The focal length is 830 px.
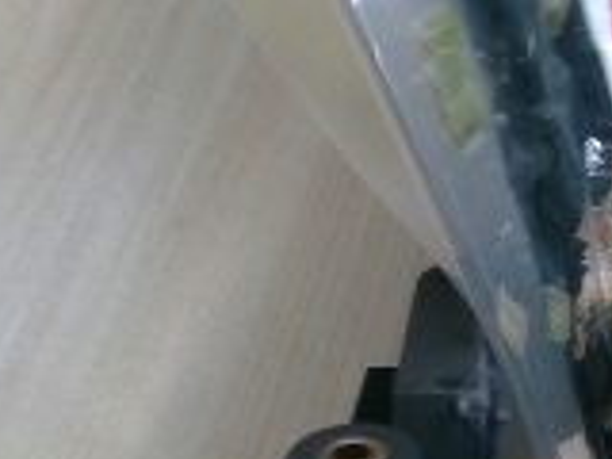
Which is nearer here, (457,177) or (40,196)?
(457,177)

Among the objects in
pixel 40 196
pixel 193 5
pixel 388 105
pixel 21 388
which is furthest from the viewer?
pixel 193 5

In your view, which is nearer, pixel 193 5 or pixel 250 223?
pixel 250 223

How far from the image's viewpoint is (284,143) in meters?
0.18

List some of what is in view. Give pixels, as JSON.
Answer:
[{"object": "film", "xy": [533, 254]}]

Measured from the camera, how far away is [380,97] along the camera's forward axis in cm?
7.8

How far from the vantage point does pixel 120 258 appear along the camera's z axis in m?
0.16

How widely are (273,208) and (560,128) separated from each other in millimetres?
92

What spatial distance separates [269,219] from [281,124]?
24mm

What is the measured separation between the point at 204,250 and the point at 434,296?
0.253 ft

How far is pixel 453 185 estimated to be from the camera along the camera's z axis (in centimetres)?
8.2

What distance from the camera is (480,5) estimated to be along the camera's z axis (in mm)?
80

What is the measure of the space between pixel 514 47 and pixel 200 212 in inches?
3.84

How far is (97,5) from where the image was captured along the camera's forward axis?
0.20m

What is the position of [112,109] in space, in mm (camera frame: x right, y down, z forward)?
(-37, -24, 181)

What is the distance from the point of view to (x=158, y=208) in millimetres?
170

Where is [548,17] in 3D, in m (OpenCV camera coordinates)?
(0.025, -0.022, 0.083)

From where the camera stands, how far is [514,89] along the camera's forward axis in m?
0.08
